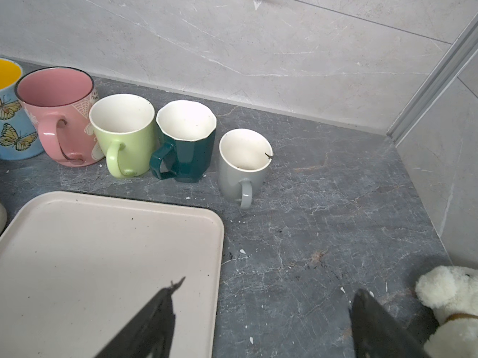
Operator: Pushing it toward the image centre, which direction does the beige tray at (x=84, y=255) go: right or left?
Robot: Right
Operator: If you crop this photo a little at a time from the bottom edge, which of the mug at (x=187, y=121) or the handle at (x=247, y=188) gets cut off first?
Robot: The handle
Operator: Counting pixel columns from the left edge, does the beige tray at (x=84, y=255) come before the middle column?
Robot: Yes
